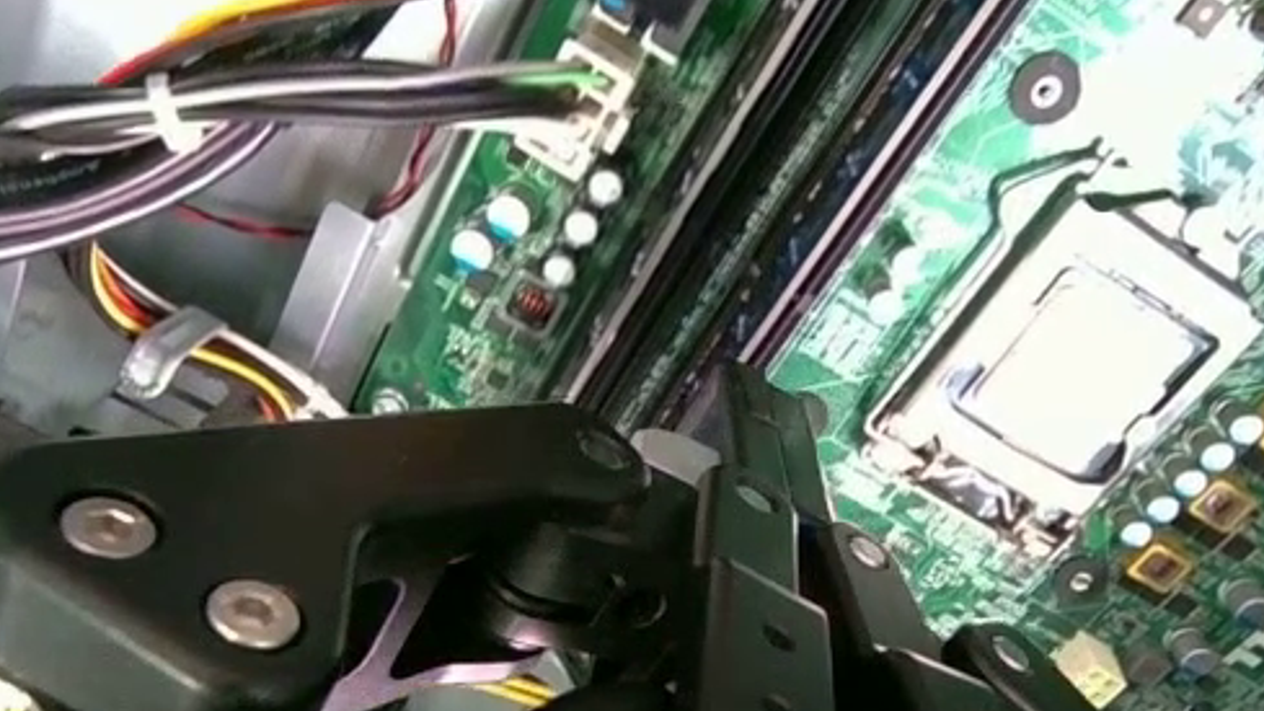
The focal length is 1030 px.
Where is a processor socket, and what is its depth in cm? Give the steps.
Pixel: (1094, 327)
Edges: (980, 514), (1151, 228)
Size in the image = sqrt((1151 - 980)^2 + (514 - 228)^2) = 333 px
Real size ≈ 6.5 cm
Depth = focal length * real size / size in the image = 1030 * 6.5 / 333 = 20.1 cm
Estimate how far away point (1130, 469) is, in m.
0.208
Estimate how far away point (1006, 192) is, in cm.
18.1
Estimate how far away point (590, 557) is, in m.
0.109
